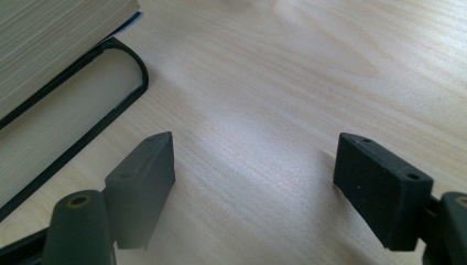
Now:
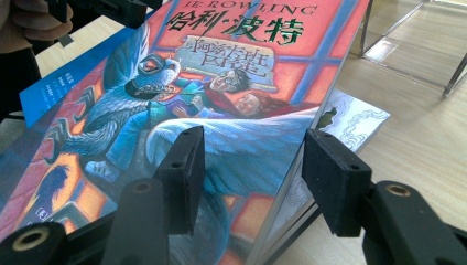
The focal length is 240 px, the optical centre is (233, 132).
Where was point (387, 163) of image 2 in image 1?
[207, 56]
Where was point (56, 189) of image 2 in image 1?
out of view
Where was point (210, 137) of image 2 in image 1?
out of view
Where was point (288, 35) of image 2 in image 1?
out of view
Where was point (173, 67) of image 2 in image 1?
out of view
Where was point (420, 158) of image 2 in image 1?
[245, 47]
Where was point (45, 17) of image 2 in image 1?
out of view
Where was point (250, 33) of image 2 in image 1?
out of view
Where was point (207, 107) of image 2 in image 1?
out of view
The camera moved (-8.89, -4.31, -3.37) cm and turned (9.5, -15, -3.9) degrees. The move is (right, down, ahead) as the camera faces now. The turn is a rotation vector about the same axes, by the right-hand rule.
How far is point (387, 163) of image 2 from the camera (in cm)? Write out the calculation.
Same point in image 1: (207, 56)
Lens distortion: small
Corrected for the turn = (207, 56) rotated by (-9.5, 15, 3.9) degrees = (274, 98)
Disparity in x = 274 - 387 = -113 px
Pixels from centre = 274 - 233 = 41 px
Depth = (focal length × move right - pixels from centre × move ahead) / disparity = (240 × (-8.89) - 41 × (-3.37)) / (-113) = (-2133.6 - (-138.17)) / (-113) = -1995.43 / (-113) = 17.7 cm
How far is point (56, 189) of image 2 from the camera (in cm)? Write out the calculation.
Same point in image 1: out of view, so can't triangulate
Estimated depth ≈ 10.9 cm
